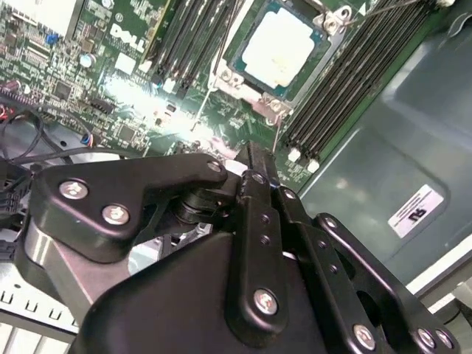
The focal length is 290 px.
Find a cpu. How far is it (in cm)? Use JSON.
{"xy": [285, 48], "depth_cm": 21.6}
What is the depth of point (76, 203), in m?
0.065
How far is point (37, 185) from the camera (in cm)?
6.6
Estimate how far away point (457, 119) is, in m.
0.167
